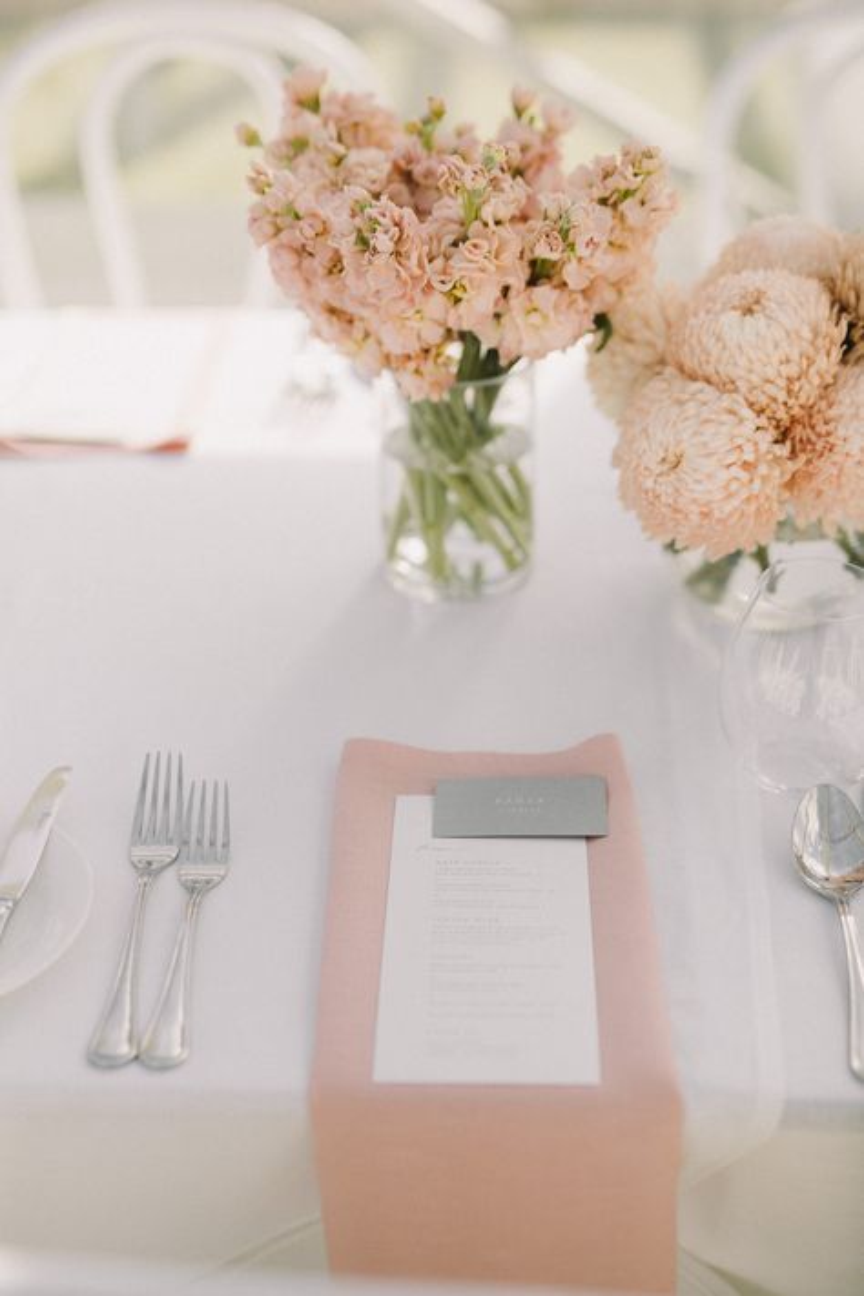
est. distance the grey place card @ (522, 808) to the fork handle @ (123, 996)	22.5 cm
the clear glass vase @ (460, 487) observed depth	127.6 cm
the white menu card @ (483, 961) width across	9.9 cm
